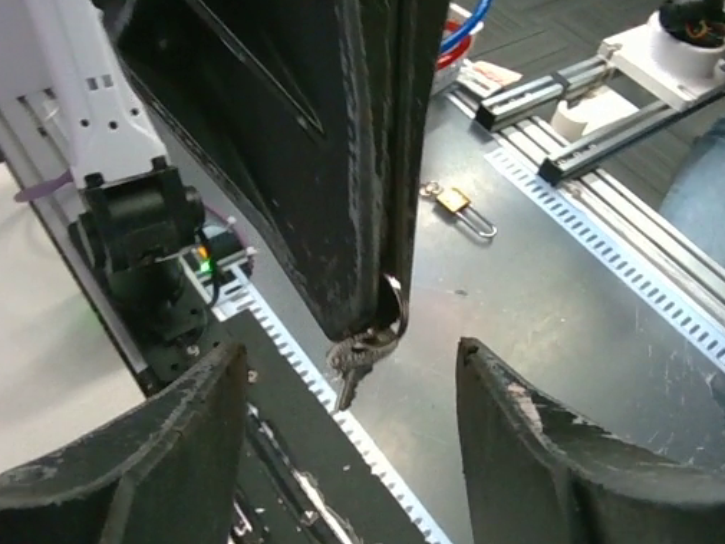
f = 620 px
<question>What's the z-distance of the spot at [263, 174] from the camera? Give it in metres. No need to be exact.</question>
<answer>0.12</answer>
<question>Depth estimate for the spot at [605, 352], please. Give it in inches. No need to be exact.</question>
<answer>24</answer>
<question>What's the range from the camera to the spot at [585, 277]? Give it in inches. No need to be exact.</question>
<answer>26</answer>
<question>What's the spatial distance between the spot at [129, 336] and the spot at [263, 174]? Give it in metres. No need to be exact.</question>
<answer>0.45</answer>
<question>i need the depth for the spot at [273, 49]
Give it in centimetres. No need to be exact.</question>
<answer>12</answer>
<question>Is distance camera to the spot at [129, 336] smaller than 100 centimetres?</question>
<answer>Yes.</answer>
